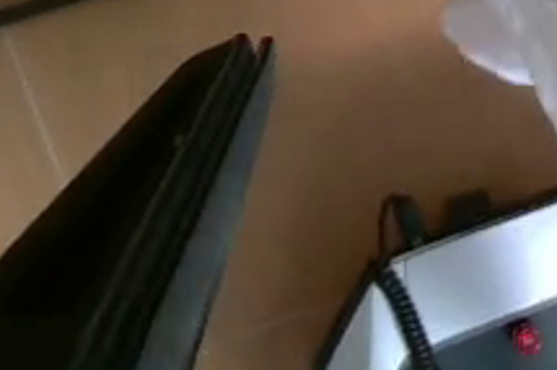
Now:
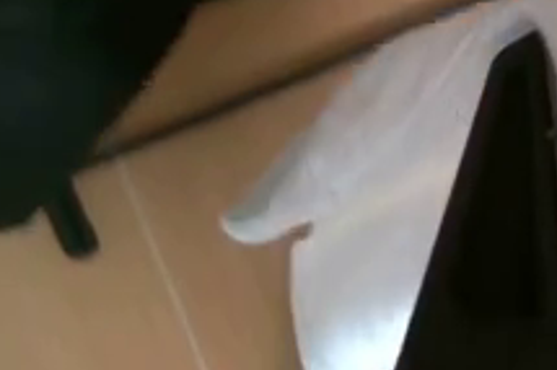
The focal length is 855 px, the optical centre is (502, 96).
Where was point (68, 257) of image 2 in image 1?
out of view
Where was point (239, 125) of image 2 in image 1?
out of view
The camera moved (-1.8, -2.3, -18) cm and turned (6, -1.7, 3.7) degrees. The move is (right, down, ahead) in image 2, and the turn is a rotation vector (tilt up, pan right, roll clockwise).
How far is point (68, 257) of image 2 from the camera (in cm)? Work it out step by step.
Match in image 1: out of view, so can't triangulate
Estimated depth ≈ 120.4 cm
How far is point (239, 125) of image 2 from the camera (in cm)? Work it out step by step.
Match in image 1: out of view, so can't triangulate
Estimated depth ≈ 127.4 cm
